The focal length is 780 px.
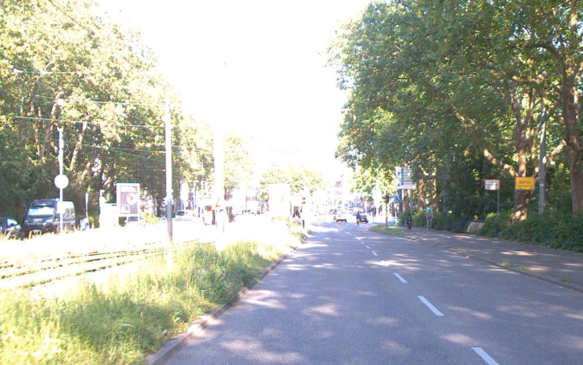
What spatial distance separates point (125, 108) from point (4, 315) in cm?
6138

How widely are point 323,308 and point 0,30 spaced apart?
109ft

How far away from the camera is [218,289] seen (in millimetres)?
13013

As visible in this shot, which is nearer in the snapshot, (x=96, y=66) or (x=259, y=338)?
(x=259, y=338)

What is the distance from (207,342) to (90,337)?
238cm

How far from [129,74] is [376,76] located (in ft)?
137

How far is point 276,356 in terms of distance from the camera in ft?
27.4

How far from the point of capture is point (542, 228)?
3514 cm

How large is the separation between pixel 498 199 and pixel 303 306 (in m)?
46.9

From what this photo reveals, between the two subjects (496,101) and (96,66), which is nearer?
(496,101)

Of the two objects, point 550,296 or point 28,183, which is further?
point 28,183

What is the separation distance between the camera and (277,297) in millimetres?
14418

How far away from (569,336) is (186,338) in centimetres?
492

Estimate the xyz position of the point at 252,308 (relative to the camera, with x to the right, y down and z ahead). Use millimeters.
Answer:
(-630, 1938, 12660)

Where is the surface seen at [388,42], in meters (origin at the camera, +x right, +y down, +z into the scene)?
(3.56, -4.84, 28.56)

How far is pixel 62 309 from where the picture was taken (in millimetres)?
6884

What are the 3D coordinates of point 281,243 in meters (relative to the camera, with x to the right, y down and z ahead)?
(-0.39, 2.36, 31.60)

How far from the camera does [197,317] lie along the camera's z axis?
10.6 metres

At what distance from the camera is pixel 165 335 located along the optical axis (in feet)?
28.5

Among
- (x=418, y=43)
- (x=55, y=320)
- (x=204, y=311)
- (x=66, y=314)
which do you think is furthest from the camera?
(x=418, y=43)

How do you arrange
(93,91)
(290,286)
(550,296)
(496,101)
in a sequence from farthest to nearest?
1. (93,91)
2. (496,101)
3. (290,286)
4. (550,296)

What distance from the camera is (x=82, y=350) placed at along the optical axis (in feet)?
22.4

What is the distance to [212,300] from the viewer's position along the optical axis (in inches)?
489
